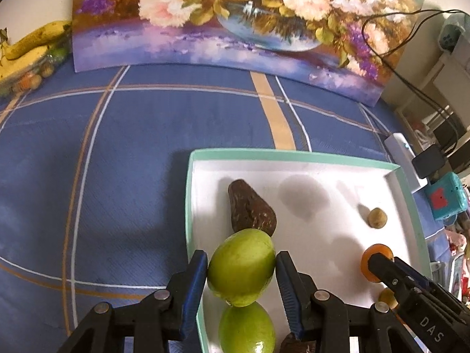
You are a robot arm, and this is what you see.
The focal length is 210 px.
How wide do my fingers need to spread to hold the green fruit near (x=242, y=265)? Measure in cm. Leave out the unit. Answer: 3.6
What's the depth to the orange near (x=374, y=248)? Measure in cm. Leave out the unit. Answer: 16.1
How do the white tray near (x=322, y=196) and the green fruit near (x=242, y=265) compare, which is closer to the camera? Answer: green fruit
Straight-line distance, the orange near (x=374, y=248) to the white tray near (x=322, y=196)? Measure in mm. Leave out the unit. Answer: 77
